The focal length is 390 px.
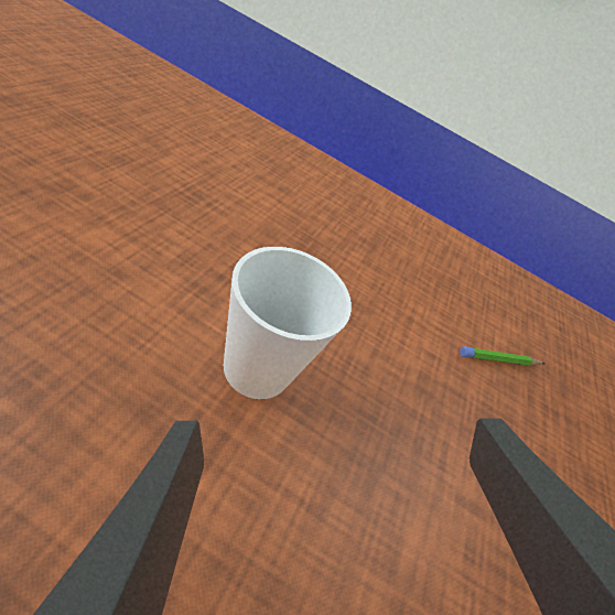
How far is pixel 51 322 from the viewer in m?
0.247

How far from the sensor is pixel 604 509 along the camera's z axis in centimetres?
30.1

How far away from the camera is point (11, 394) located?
0.697 feet

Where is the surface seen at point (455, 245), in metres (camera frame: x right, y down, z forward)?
(0.192, -0.080, 0.498)

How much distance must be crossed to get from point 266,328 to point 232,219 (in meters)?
0.214

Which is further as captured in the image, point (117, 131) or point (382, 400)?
point (117, 131)

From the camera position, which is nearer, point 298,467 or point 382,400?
point 298,467

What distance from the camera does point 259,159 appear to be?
47.0 centimetres

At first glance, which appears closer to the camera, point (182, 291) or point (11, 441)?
point (11, 441)

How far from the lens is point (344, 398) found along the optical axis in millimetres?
285

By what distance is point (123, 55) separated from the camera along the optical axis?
52.7 cm

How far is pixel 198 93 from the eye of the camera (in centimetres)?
53.1

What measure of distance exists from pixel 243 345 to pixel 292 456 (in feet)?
0.270

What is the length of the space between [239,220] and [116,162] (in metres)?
0.131

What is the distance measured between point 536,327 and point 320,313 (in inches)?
12.30

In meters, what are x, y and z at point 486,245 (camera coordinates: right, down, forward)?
(1.232, -0.428, 2.650)

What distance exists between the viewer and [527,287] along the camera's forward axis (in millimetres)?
491
